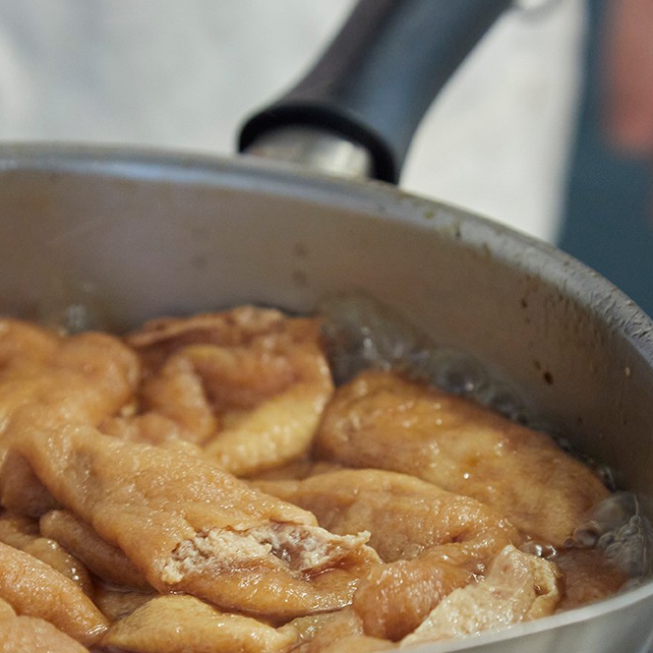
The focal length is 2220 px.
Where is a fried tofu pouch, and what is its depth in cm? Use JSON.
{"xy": [196, 525], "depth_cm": 44.5}
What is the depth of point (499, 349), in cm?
51.8
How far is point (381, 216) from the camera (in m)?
0.523
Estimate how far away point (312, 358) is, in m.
0.535
